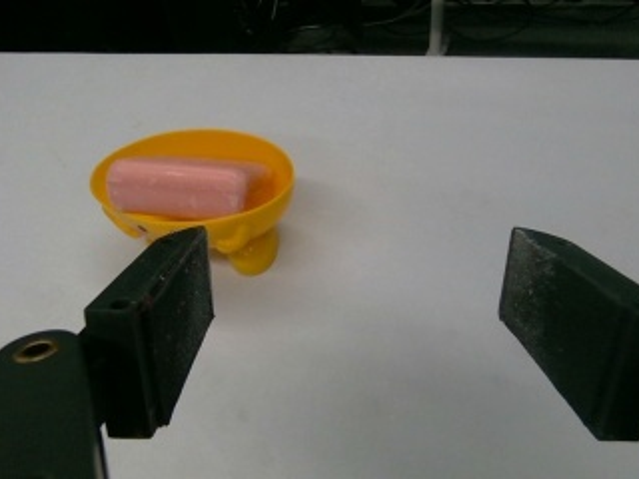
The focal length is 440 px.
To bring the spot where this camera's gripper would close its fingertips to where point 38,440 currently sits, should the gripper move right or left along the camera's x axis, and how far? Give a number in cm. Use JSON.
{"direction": "left", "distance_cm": 4.1}

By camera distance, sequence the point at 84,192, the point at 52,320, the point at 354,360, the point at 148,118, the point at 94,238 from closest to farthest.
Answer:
the point at 354,360, the point at 52,320, the point at 94,238, the point at 84,192, the point at 148,118

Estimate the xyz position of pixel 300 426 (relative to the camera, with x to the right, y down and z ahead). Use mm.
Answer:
(-9, 87, 201)

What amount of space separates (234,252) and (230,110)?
17.6cm

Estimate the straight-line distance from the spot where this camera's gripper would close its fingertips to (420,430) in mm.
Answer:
117

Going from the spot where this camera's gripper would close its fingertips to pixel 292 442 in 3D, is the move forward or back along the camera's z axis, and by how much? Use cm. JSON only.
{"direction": "forward", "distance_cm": 8.4}

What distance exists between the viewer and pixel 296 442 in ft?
0.645

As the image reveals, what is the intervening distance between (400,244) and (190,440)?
15.2 centimetres

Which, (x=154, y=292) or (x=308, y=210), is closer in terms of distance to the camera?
(x=154, y=292)

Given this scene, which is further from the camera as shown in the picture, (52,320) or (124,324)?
(52,320)

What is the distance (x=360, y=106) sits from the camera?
35.3 cm

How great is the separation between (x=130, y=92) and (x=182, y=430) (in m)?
0.348

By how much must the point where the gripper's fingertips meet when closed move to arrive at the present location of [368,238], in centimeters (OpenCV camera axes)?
(2.1, -0.7, 15.2)

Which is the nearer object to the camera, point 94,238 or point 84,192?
point 94,238

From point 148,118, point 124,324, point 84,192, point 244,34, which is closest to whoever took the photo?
point 124,324

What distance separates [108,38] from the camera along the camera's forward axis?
4.094 ft

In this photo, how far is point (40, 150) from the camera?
0.391m

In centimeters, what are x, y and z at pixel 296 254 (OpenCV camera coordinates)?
(-1.4, 0.9, 26.5)

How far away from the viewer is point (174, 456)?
0.660 feet

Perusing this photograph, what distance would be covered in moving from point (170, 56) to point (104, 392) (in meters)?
0.474

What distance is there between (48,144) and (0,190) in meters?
0.060

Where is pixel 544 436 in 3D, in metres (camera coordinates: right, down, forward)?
(0.095, 0.084, 0.183)

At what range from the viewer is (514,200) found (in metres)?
0.266

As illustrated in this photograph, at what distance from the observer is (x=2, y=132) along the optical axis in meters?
0.423

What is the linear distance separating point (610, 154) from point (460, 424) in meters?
0.205

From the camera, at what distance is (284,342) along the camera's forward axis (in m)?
0.230

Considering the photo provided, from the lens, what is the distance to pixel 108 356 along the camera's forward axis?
2.64 inches
